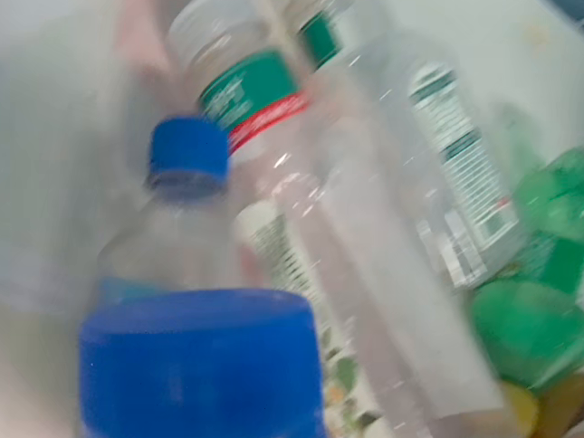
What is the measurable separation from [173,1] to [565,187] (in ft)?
0.765

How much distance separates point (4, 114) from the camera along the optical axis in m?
0.227

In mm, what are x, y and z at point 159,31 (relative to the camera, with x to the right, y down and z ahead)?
(-62, -77, 278)

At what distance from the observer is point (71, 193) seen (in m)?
0.235

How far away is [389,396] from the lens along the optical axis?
224 mm

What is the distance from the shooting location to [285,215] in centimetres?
23.5

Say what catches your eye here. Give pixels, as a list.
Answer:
- blue cap (199, 392)

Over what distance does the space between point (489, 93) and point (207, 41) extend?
22.7 centimetres

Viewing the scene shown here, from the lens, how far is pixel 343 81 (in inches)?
11.35

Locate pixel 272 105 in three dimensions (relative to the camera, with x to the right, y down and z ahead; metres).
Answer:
(-0.010, -0.040, 0.250)

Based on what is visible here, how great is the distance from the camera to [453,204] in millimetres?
276

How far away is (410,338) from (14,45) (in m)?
0.186

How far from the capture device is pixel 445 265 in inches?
10.83

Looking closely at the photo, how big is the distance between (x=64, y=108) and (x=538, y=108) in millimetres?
329

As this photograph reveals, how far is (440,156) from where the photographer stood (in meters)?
0.278
